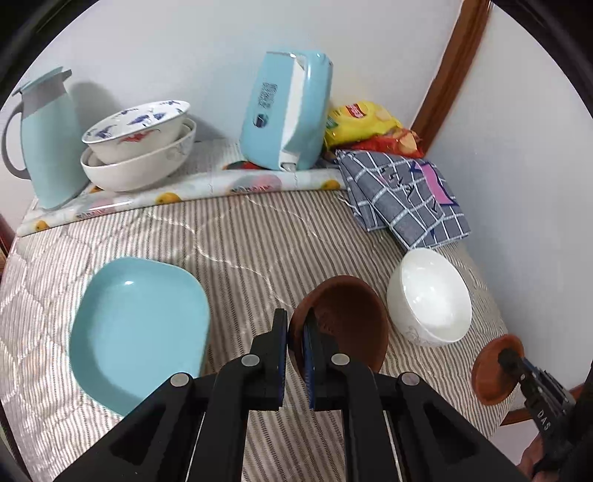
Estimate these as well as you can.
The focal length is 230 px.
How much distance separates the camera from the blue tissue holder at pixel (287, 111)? ~10.8 inches.
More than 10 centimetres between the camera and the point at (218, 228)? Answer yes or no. Yes.
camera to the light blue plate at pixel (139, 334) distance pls ~6.8 inches.
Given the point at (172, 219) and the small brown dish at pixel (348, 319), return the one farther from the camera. The point at (172, 219).
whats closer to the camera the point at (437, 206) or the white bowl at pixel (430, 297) The white bowl at pixel (430, 297).
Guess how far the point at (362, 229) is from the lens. ~13.1 inches.
